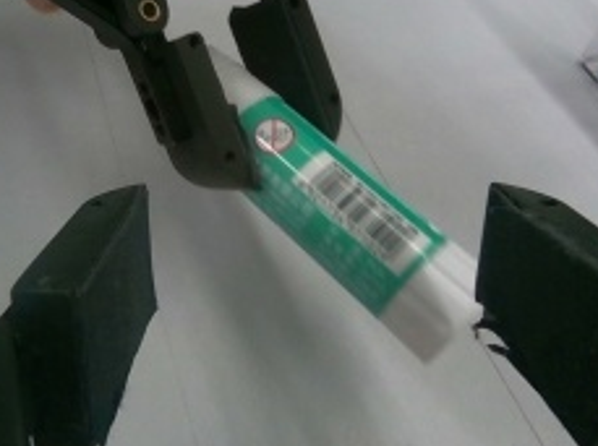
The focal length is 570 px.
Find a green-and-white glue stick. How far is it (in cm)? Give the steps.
Pixel: (369, 238)
Opposite edges: (295, 238), (362, 168)
Span in the image = sqrt((362 - 295)^2 + (238 - 168)^2) = 97 px
Actual span: about 2.3 cm
Depth = focal length * actual span / span in the image = 570 * 2.3 / 97 = 13.5 cm
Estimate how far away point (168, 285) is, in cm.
18.0
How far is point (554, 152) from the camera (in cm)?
23.0
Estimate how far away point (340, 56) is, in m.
0.254
